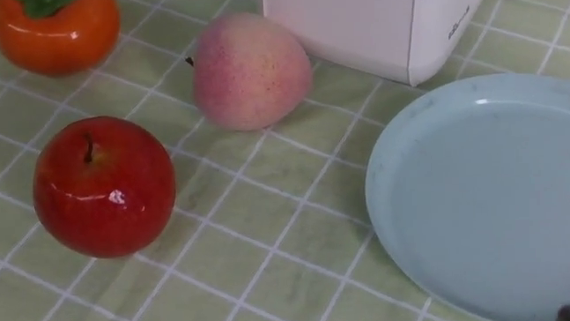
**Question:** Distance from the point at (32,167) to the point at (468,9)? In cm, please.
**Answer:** 30.8

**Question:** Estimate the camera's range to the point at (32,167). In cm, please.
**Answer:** 53.8

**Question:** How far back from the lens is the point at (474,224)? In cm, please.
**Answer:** 47.5

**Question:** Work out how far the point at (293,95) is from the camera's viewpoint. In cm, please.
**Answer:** 51.3

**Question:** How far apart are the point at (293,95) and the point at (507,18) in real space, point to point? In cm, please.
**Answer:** 18.8

